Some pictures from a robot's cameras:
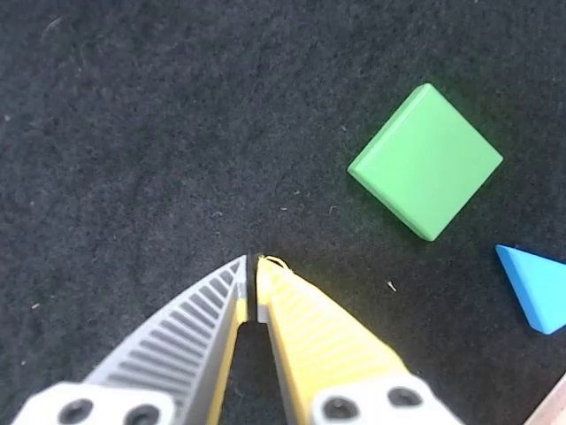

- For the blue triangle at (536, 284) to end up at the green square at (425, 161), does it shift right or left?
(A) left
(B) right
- A
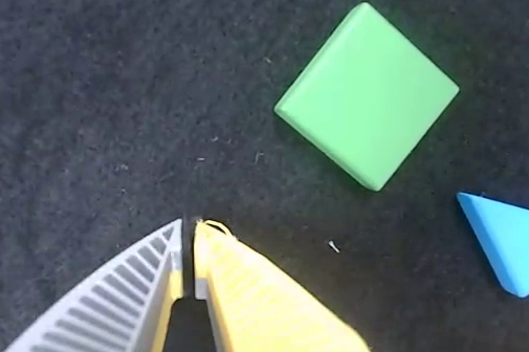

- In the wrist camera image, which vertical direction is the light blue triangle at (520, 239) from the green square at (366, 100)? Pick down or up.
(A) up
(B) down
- B
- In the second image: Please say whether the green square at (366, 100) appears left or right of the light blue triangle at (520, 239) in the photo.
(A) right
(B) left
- B
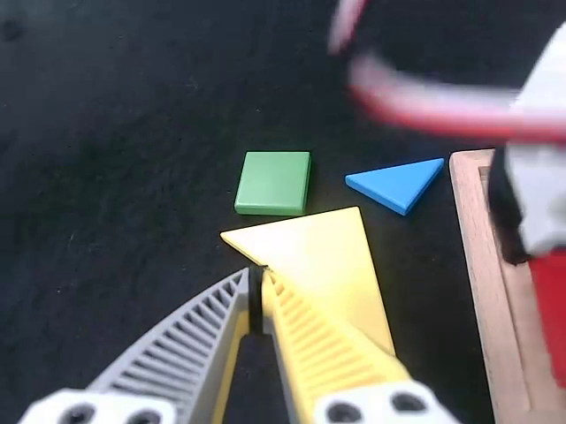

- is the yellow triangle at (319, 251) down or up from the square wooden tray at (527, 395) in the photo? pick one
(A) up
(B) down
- A
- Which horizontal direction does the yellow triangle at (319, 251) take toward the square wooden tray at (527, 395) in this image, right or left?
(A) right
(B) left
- A
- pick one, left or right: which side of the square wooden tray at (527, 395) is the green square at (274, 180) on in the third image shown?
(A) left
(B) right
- A
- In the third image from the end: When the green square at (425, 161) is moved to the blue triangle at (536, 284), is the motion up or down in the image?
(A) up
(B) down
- B
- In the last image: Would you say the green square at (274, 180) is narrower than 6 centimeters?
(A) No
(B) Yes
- B
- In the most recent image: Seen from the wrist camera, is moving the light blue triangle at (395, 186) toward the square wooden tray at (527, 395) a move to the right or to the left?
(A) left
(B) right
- B
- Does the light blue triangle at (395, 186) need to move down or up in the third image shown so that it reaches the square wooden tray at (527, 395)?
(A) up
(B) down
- B
